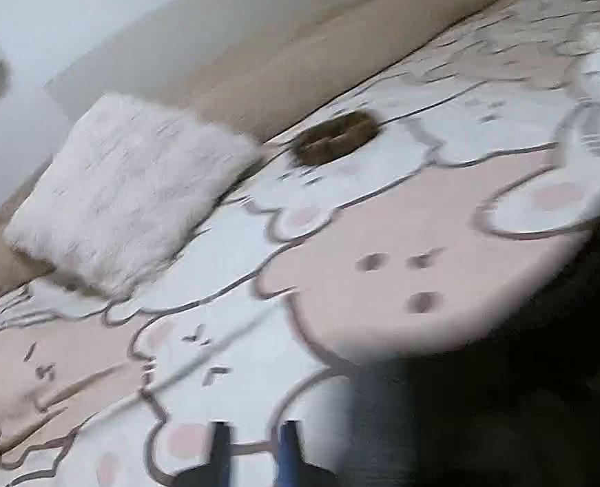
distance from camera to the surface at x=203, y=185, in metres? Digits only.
0.688
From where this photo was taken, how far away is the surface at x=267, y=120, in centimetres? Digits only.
85.2
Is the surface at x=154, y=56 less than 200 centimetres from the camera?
Yes.
